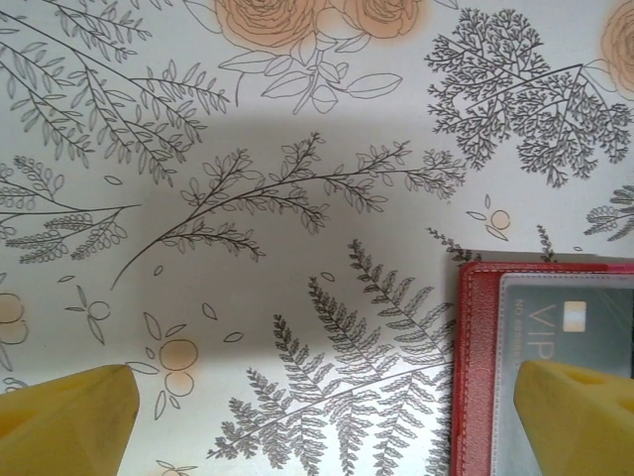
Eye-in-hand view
Depth of the spot at (337, 265) from the viewer? Report lengths in metres. Tell me briefly.
0.138 m, roughly.
Between the spot at (337, 265) and the spot at (81, 253), what's the distance? Report lengths in metres. Tell me briefly.
About 0.087 m apart.
Pick the farther one: the spot at (558, 402) or the spot at (81, 253). Answer in a sentence.
My answer is the spot at (81, 253).
Give me the range from the camera to the spot at (318, 273). Report lengths in metres. Tell me briefly.
0.137 m or so.
How much distance separates the camera from the spot at (222, 445)? Report lengths in metres. Answer in a sentence.
That's 0.135 m.
distance from camera to the spot at (328, 460)? Report lengths in metres. Tell me briefly.
Somewhere near 0.138 m.
Tell me how far it is between the spot at (136, 267) and the spot at (328, 460). Report lengths in metres. Answer in a sentence.
I get 0.097 m.
